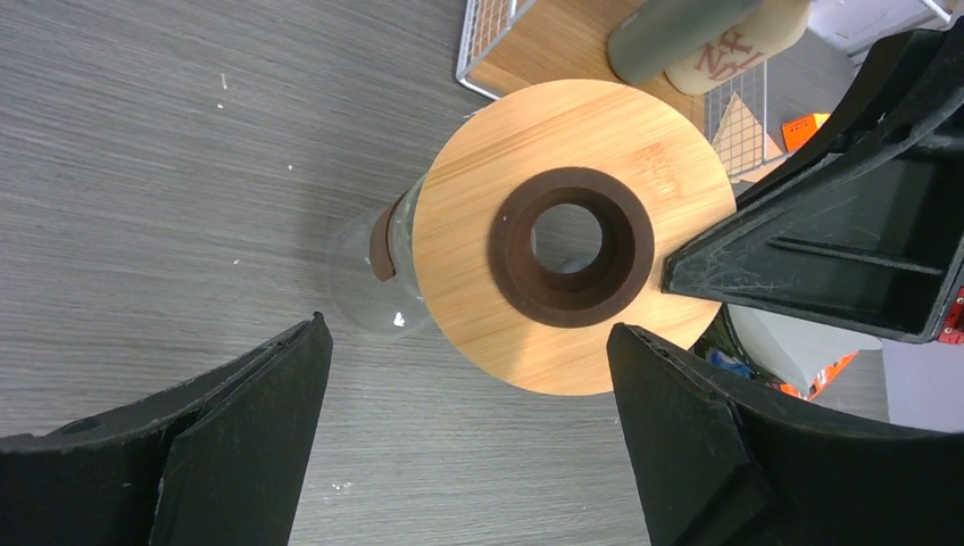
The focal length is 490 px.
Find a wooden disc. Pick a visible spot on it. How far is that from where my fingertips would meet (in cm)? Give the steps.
Where the fingertips would meet: pixel (471, 334), depth ≈ 14.9 cm
Wooden disc: pixel (590, 124), depth ≈ 16.8 cm
Forward = object depth - fingertip depth = 16.8 - 14.9 = 1.9 cm
Right of the fingertips ≈ 4.0 cm
Down from the fingertips ≈ -7.0 cm
Straight-line distance = √(forward² + right² + down²) = √(1.9² + 4.0² + (-7.0)²) = 8.3 cm
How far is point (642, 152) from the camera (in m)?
0.17
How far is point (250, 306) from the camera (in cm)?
30.5
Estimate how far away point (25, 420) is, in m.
0.25
